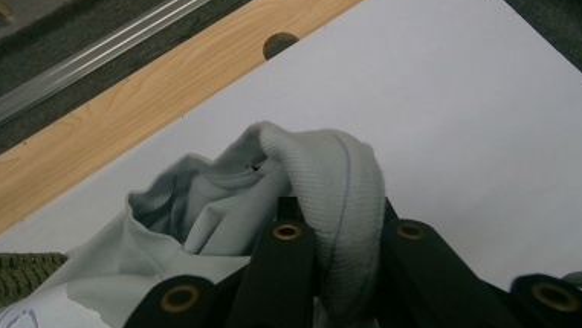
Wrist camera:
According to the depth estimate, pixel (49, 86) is one hundred fourteen centimetres from the camera.
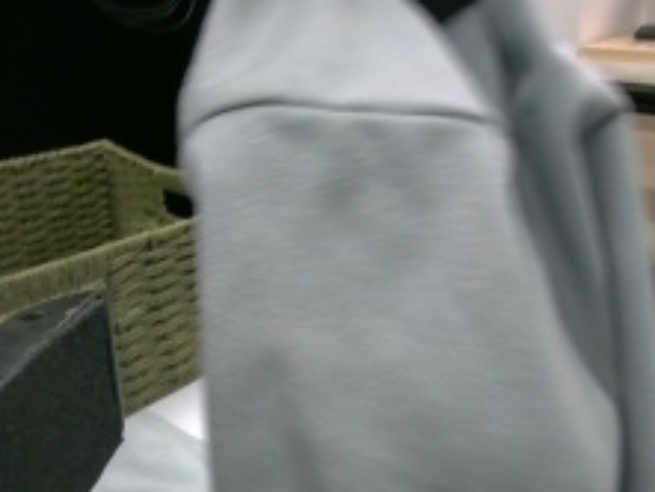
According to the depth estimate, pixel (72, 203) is sixty-three centimetres from the camera.
